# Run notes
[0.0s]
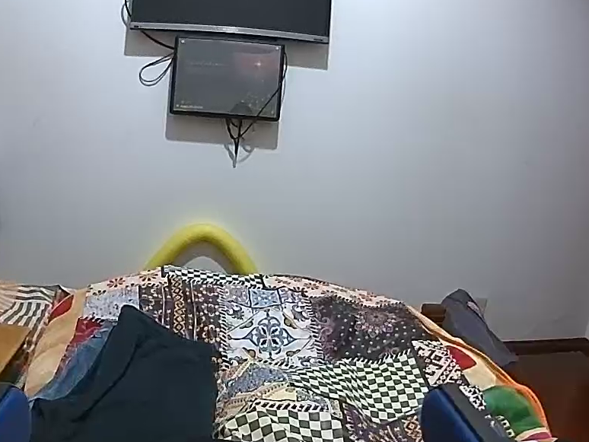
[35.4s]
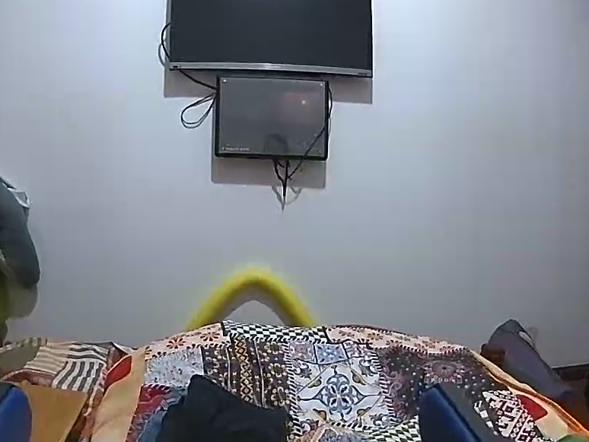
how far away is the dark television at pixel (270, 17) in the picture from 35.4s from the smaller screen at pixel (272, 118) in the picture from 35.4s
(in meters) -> 0.38 m.
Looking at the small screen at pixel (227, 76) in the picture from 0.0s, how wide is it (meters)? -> 0.39 m.
